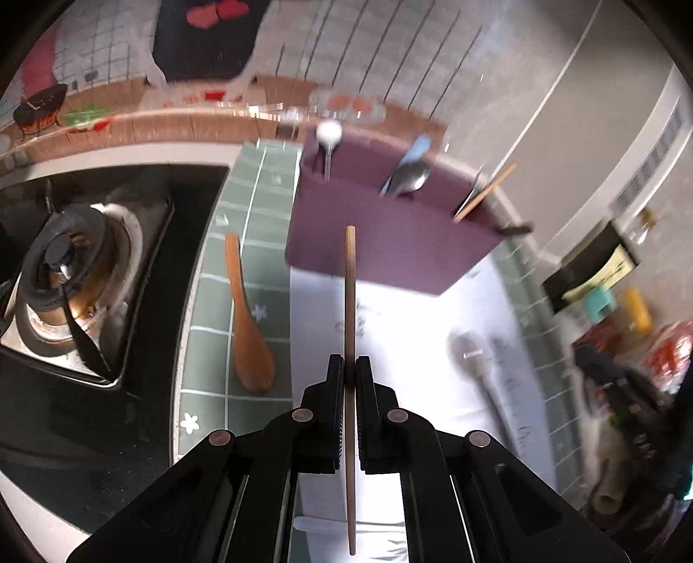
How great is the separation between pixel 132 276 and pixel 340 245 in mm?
187

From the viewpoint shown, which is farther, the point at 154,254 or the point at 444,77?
the point at 444,77

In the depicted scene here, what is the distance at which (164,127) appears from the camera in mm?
276

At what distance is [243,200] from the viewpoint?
270 millimetres

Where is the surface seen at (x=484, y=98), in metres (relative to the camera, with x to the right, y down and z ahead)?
(0.222, -0.317, 0.305)

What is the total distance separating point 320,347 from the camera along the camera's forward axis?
214mm

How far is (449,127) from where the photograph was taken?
359mm

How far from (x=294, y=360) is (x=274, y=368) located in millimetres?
17

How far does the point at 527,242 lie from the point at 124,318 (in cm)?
52.5

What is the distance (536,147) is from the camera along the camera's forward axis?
332mm

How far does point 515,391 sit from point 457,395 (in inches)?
3.71

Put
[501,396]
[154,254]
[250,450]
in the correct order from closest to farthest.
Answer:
[250,450], [154,254], [501,396]

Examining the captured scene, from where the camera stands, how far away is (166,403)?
5.66 inches

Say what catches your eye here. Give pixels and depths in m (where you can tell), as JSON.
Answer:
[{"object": "black gas stove", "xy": [82, 277]}, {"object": "green tiled mat", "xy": [208, 338], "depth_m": 0.180}]

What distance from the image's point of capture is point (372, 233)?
206 millimetres

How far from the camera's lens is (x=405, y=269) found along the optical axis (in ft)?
0.806

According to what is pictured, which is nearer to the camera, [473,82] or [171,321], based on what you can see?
[171,321]

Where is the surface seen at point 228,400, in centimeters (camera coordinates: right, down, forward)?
(-8.4, 7.6, 16.4)
